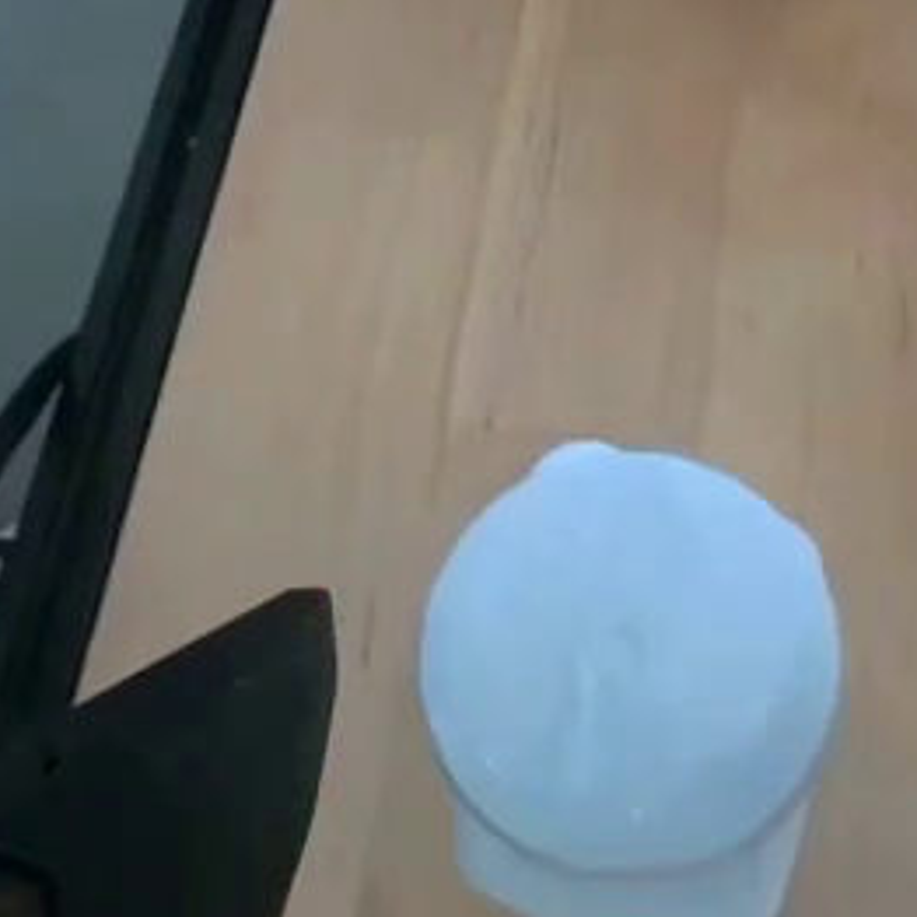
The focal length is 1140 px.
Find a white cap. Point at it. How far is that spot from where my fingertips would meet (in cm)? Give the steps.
Where the fingertips would meet: pixel (670, 632), depth ≈ 10.9 cm
White cap: pixel (628, 624), depth ≈ 10.5 cm
Forward = object depth − fingertip depth = 10.5 − 10.9 = -0.4 cm
Right of the fingertips ≈ -0.4 cm
Down from the fingertips ≈ -0.1 cm
Total distance = √(forward² + right² + down²) = √((-0.4)² + (-0.4)² + (-0.1)²) = 0.6 cm
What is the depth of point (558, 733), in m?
0.102
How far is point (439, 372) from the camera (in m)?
0.213
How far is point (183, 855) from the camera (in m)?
0.073
